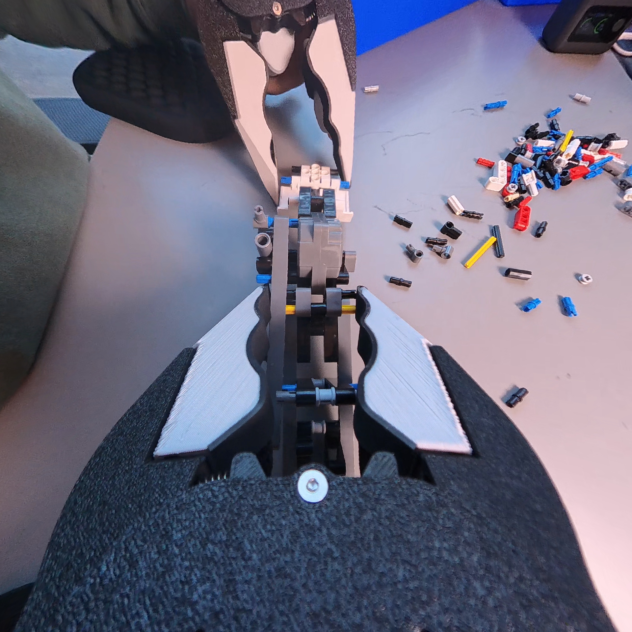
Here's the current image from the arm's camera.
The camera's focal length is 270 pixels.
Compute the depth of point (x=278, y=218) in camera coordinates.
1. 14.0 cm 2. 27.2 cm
1. 14.0 cm
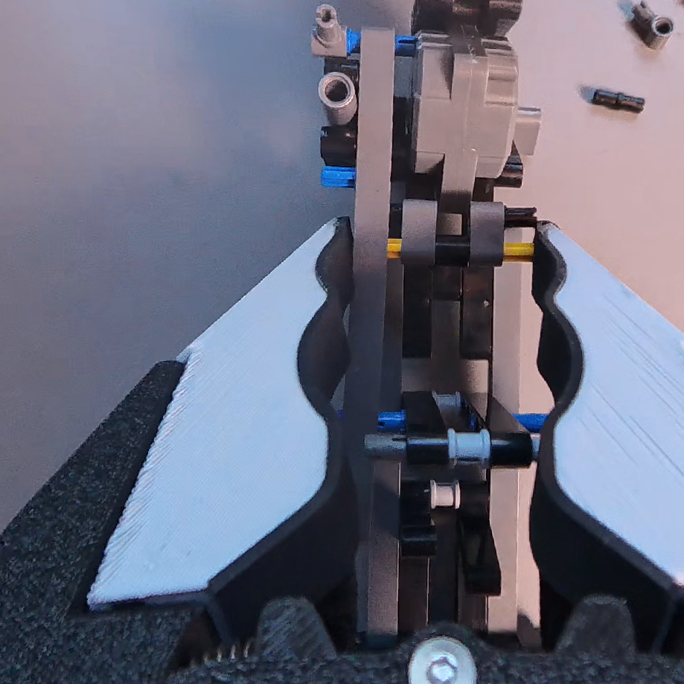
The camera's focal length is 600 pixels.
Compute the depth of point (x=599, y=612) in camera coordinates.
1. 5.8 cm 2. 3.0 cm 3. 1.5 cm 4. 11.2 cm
1. 5.8 cm
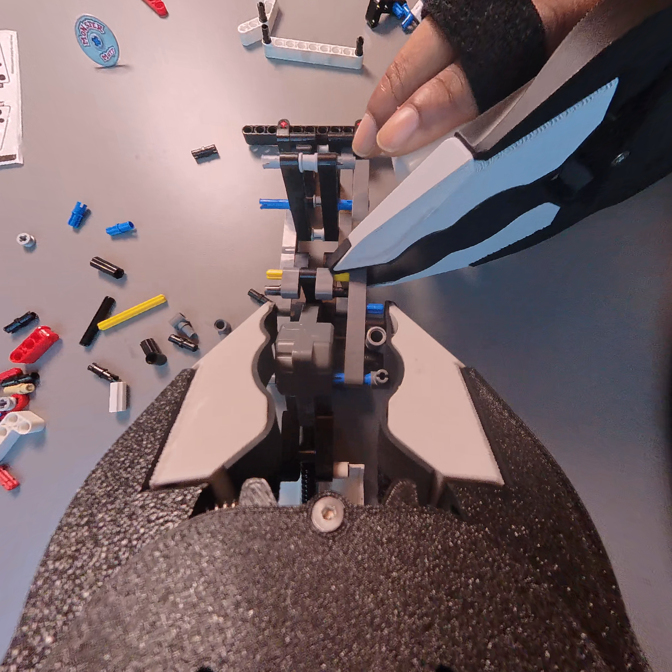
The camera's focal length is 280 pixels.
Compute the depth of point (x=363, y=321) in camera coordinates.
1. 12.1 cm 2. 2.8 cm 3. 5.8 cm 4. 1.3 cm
1. 12.1 cm
